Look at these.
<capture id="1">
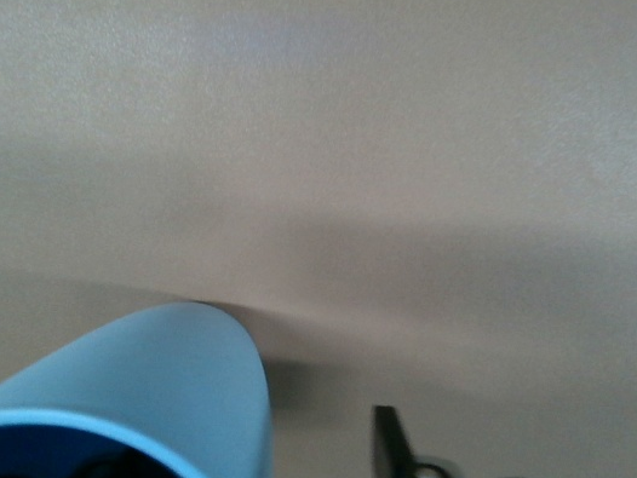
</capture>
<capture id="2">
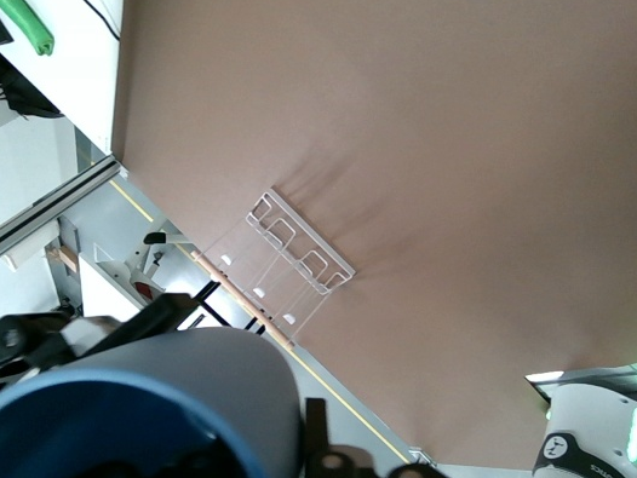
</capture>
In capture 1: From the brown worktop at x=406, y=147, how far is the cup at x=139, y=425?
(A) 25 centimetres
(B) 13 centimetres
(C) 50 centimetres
B
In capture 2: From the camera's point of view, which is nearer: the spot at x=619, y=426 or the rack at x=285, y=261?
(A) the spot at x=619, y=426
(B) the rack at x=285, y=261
A
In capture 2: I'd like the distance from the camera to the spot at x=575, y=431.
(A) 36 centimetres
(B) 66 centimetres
B
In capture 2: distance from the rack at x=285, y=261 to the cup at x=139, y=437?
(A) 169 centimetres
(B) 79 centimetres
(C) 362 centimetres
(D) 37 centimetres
B
